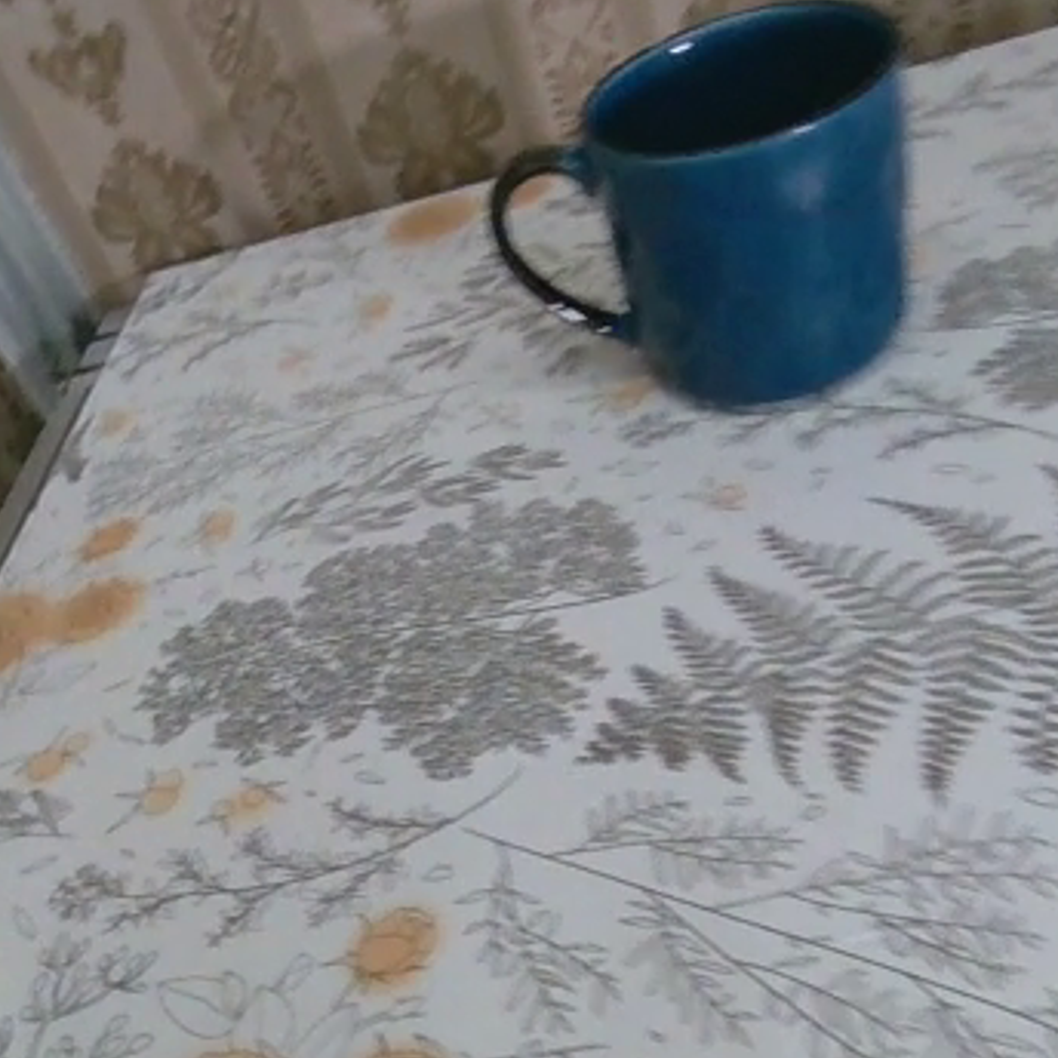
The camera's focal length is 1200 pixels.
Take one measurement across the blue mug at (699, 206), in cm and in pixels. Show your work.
Actual size ~ 11.3 cm
Edge pixels: (688, 31), (713, 405)
Apparent size = sqrt((713 - 688)**2 + (405 - 31)**2) = 375 px
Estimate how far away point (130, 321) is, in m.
0.561
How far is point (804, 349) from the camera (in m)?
0.346
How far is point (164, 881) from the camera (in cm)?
31.4
